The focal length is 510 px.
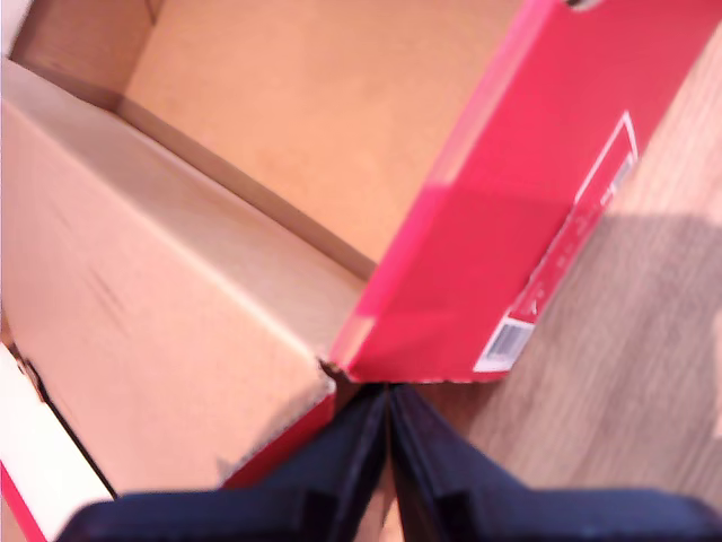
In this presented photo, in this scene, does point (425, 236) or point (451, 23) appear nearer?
point (425, 236)

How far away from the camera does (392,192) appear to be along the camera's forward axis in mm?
229

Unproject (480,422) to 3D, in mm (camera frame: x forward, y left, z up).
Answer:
(197, -41, -55)

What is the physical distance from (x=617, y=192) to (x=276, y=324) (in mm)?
136

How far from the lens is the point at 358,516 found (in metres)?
0.088

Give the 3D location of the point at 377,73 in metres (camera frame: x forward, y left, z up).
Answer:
(0.244, -0.002, 0.099)

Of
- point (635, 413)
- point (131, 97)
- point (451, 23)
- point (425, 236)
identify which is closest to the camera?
point (425, 236)

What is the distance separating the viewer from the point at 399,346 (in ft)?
0.376

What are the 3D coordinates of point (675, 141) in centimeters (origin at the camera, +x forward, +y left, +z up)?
(17.9, -10.5, 4.9)

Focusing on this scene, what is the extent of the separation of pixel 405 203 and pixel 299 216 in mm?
61

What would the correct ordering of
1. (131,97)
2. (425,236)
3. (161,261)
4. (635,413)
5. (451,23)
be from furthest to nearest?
(131,97) > (451,23) > (635,413) > (161,261) > (425,236)

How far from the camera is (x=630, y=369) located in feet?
0.573

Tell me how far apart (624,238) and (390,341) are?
0.115m

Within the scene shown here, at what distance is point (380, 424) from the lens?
0.361 ft

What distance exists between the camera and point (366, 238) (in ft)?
0.764

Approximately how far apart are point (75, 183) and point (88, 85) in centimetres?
21.1

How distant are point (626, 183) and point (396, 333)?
0.123 metres

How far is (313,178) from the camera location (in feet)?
0.839

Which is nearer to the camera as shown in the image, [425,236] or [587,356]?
[425,236]

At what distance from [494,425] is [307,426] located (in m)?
0.107

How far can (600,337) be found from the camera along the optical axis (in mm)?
181

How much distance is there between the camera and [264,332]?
0.118m

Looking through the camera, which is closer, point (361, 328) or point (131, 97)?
point (361, 328)
